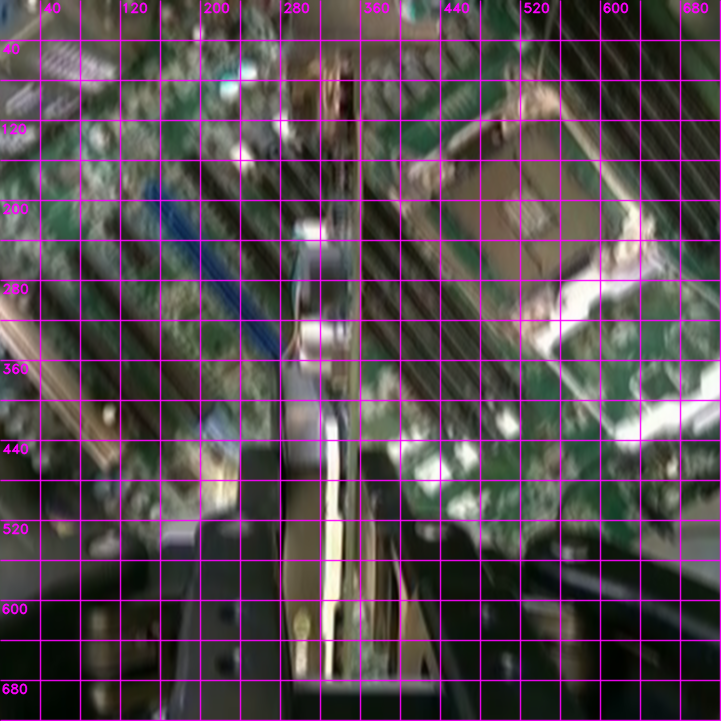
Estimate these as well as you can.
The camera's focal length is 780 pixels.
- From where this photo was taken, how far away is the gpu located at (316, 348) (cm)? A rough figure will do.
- Maybe 15 centimetres.
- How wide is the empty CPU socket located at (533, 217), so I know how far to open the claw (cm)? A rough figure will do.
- About 5 centimetres, judging by the image.
